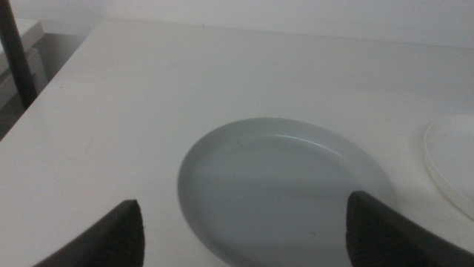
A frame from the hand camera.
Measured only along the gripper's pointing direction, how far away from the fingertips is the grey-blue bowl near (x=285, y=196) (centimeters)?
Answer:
14.9 centimeters in the pointing direction.
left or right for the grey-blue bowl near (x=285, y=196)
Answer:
I'm going with right.
